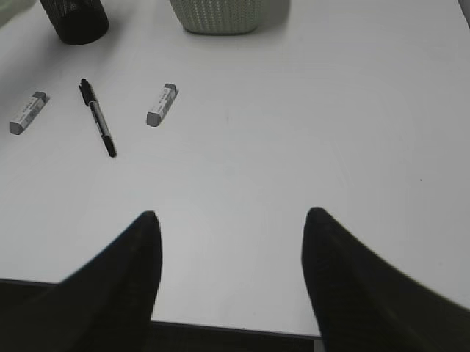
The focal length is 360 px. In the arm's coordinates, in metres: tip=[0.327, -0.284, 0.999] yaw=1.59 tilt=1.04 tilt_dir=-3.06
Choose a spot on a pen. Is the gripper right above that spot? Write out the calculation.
Pen: pixel (98, 118)
Spot straight below the gripper: (256, 345)
Offset right in the picture ≈ -0.178 m
Offset up in the picture ≈ 0.253 m
Picture right, in the arm's axes = (cos(yaw), sin(yaw)) = (cos(1.59), sin(1.59)) = (-0.019, 1.000)
Picture up, in the arm's axes = (-sin(yaw), cos(yaw)) = (-1.000, -0.019)
Move = offset right × picture right + offset up × picture up = -0.178 × (-0.019, 1.000) + 0.253 × (-1.000, -0.019) = (-0.250, -0.183) m
Target = tip + move = (0.327, -0.284) + (-0.250, -0.183) = (0.077, -0.467) m
Distance to move = √((-0.250)² + (-0.183)²) = 0.310 m
Lined up (within 0.02 m)? 0.310 ≥ 0.02, so no
